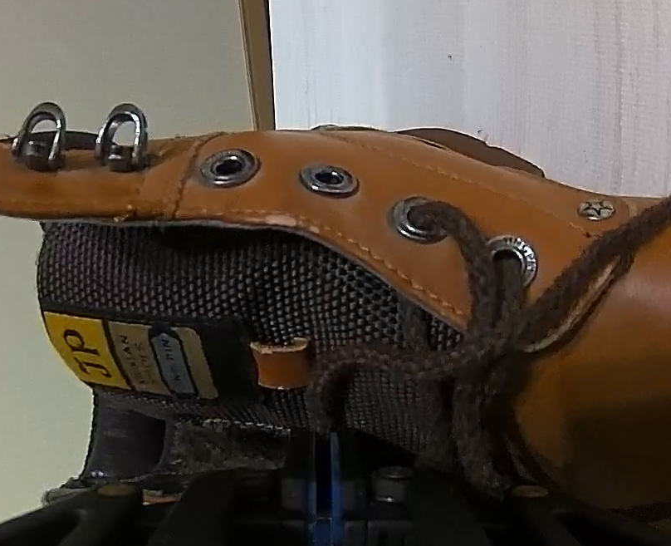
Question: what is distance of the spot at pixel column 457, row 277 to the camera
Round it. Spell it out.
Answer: Ten centimetres.

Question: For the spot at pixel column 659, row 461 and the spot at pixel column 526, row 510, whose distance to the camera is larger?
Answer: The spot at pixel column 659, row 461.

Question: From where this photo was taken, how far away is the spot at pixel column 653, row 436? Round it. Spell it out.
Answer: Ten centimetres.

